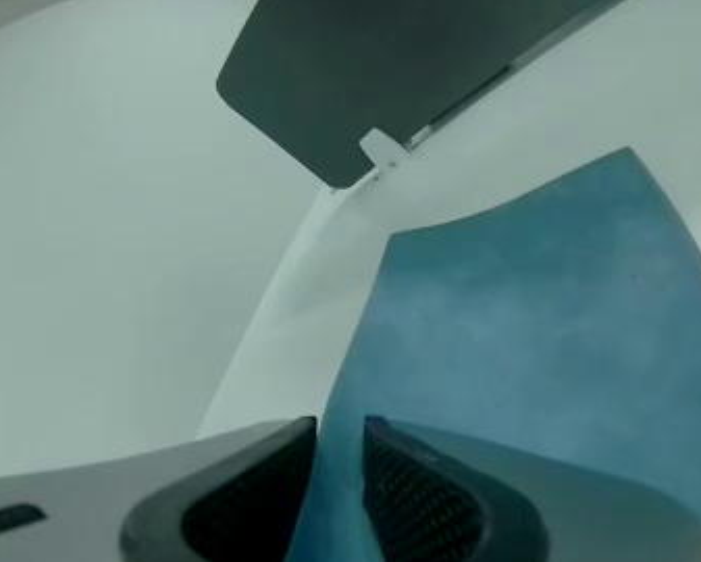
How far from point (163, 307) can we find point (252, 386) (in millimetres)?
724

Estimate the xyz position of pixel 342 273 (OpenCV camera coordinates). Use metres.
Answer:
(-0.009, -0.008, 0.340)

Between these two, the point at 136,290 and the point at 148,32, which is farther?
the point at 148,32

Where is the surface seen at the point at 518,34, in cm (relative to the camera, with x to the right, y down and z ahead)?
(16.6, -23.7, 23.4)

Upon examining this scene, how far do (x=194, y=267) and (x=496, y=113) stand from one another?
923 millimetres

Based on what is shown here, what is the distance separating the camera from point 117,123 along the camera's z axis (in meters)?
1.01

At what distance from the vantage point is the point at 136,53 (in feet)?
3.85

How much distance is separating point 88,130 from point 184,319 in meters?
0.87

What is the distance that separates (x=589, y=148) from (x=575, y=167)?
0.052ft

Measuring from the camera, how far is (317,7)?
25.6 centimetres

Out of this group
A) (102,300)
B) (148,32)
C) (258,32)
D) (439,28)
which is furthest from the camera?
(148,32)

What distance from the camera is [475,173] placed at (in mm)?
240

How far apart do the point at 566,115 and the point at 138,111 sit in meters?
1.52

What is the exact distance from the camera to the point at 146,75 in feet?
3.81

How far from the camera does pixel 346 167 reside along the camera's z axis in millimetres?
422

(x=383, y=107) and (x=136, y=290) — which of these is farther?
(x=136, y=290)

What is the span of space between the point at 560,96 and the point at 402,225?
175 mm

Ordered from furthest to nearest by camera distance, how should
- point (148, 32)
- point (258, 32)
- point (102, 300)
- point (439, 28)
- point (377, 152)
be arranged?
point (148, 32)
point (102, 300)
point (377, 152)
point (258, 32)
point (439, 28)

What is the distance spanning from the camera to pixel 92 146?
92.6 cm

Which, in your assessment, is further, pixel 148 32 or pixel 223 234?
pixel 148 32

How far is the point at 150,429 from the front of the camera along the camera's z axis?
77.7cm

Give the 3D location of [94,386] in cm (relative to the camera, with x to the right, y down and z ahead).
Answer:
(-73.0, 31.1, 73.2)

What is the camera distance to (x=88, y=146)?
3.007ft
